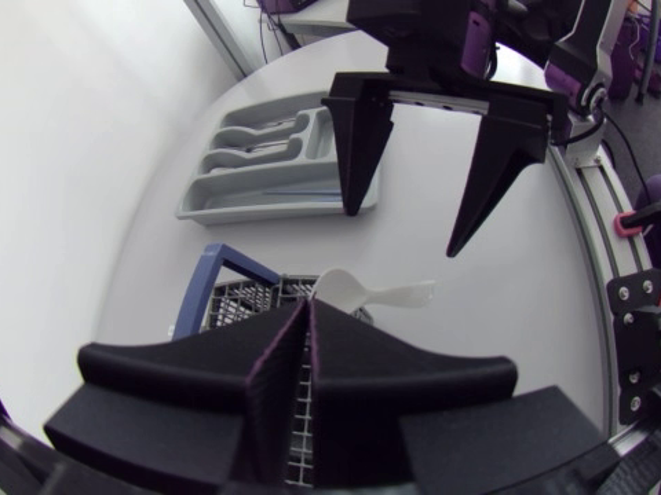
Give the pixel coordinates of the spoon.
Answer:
[366, 290]

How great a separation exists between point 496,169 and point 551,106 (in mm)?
49

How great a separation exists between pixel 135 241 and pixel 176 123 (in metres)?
0.447

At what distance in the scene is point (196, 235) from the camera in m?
0.551

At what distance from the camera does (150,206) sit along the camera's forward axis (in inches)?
26.46

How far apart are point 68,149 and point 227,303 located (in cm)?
60.1

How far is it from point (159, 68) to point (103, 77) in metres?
0.232

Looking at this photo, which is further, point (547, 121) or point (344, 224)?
point (344, 224)

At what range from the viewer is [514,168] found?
0.471 feet

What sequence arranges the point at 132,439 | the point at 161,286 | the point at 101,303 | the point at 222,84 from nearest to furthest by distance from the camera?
1. the point at 132,439
2. the point at 161,286
3. the point at 101,303
4. the point at 222,84

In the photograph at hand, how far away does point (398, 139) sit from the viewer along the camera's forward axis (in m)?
0.484

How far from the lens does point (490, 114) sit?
0.129 m

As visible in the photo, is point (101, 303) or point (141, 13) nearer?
point (101, 303)

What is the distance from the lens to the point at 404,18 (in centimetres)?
10.8

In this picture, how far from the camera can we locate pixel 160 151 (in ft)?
2.599

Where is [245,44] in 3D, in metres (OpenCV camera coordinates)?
(-0.363, -0.873, 1.107)

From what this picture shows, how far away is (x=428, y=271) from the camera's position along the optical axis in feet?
1.206

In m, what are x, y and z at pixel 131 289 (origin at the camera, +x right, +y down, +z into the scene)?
(-0.416, 0.096, 0.559)

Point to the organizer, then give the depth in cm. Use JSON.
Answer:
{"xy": [259, 173], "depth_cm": 50.1}
